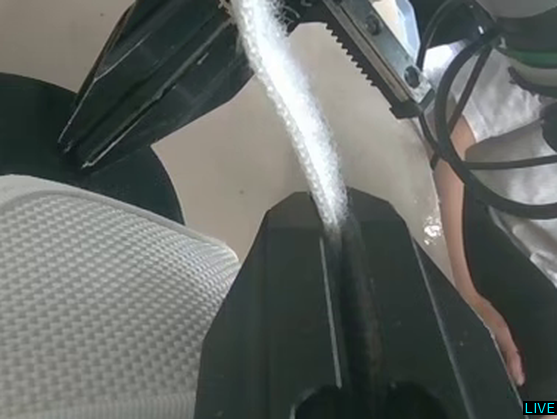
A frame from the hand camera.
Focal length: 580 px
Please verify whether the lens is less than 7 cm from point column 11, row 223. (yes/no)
no
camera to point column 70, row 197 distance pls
roughly 10.7 cm
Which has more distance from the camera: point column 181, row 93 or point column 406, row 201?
point column 406, row 201
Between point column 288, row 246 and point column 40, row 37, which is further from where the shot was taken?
point column 40, row 37
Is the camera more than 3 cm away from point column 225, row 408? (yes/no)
yes
